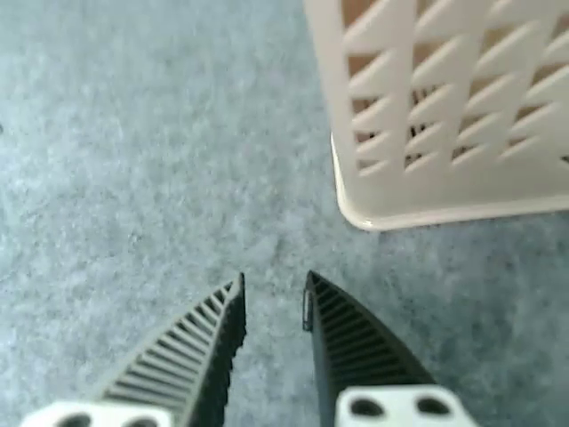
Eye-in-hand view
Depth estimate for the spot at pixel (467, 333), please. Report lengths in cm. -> 15.2 centimetres.
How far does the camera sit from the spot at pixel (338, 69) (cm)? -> Somewhere near 10.3 centimetres.
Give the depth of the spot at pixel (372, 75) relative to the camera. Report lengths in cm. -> Roughly 10.3 centimetres from the viewpoint.
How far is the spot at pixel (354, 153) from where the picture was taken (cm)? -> Depth: 13.4 centimetres.
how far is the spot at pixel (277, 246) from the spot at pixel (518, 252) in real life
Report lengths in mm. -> Somewhere around 100 millimetres.
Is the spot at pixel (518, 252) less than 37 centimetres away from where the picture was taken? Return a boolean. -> True
